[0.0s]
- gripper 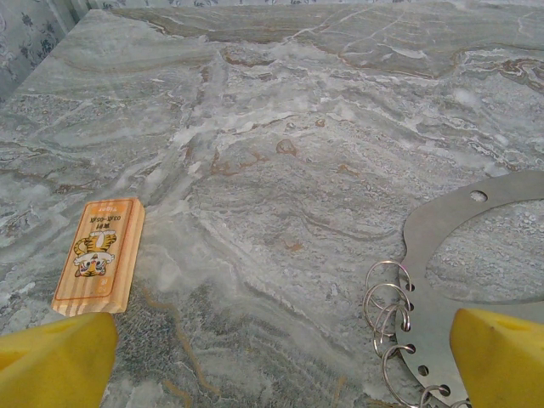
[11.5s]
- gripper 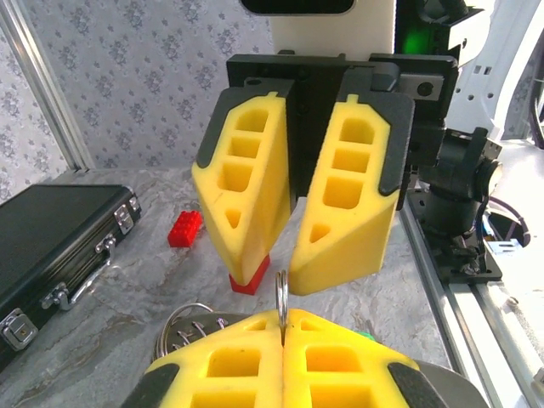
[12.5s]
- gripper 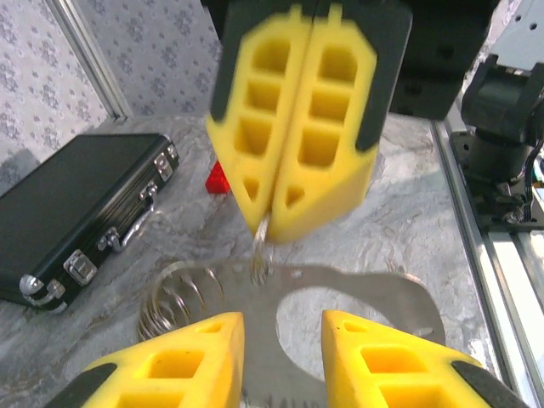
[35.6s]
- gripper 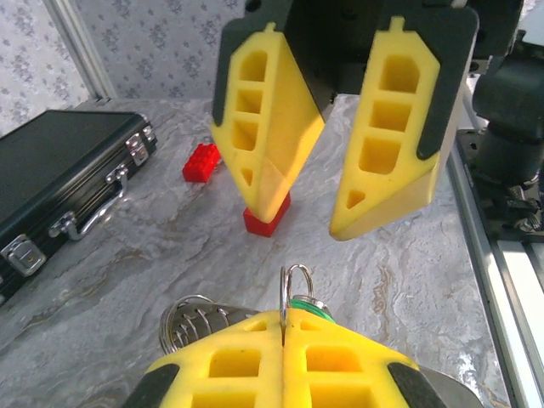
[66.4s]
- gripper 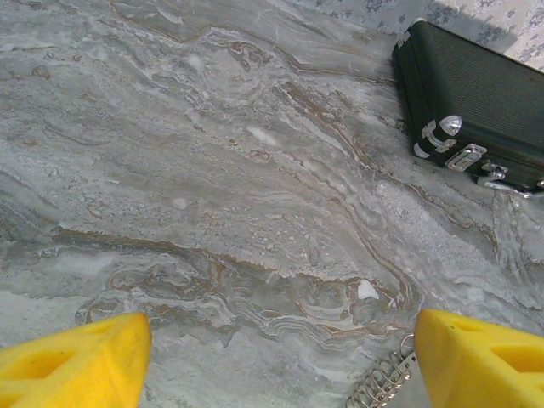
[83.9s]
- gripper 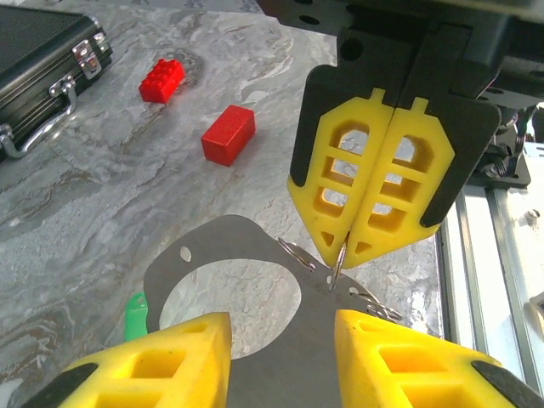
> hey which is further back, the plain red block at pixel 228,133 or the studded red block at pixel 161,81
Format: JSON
{"value": "studded red block"}
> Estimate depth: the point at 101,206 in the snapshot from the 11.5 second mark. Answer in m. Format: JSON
{"value_m": 0.477}
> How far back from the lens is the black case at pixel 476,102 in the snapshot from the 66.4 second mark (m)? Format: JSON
{"value_m": 0.384}
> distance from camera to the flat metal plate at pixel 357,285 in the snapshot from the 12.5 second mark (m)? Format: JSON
{"value_m": 0.357}
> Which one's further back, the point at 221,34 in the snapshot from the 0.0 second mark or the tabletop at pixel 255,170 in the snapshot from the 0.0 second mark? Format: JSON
{"value": "point at 221,34 in the snapshot from the 0.0 second mark"}
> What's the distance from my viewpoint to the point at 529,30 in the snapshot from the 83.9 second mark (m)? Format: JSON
{"value_m": 0.082}
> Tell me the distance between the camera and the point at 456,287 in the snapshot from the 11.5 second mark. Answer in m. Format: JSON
{"value_m": 0.384}
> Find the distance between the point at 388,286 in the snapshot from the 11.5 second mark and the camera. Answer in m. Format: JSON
{"value_m": 0.394}
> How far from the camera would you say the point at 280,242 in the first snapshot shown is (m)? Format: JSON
{"value_m": 0.178}
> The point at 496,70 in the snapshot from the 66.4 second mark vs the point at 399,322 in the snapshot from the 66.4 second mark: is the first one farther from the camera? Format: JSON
{"value": true}
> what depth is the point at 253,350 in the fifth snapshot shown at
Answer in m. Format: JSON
{"value_m": 0.241}
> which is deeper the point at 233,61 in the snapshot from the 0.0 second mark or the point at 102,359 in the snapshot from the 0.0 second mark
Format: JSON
{"value": "point at 233,61 in the snapshot from the 0.0 second mark"}
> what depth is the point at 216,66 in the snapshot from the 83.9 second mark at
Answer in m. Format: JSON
{"value_m": 0.459}
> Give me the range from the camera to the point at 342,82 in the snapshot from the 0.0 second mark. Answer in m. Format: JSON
{"value_m": 0.265}
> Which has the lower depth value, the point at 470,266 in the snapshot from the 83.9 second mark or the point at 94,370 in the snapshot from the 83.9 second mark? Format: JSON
{"value": "point at 94,370 in the snapshot from the 83.9 second mark"}
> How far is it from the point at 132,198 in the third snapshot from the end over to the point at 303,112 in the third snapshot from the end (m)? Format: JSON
{"value_m": 0.376}
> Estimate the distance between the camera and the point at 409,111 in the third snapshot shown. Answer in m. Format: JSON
{"value_m": 0.141}
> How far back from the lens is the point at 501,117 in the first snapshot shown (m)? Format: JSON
{"value_m": 0.230}
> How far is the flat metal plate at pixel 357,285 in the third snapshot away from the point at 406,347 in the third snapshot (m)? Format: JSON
{"value_m": 0.300}
